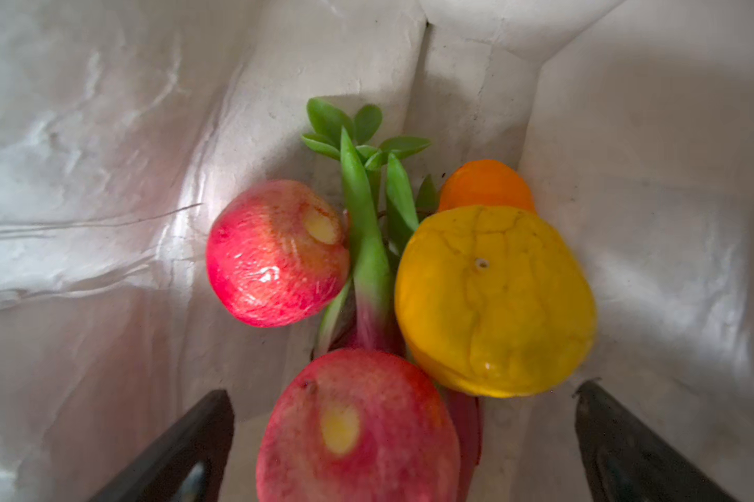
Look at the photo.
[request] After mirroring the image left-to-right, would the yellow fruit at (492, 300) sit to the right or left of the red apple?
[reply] left
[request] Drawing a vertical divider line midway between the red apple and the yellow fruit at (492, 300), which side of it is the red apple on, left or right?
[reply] left
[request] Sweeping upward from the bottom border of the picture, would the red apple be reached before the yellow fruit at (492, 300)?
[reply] yes
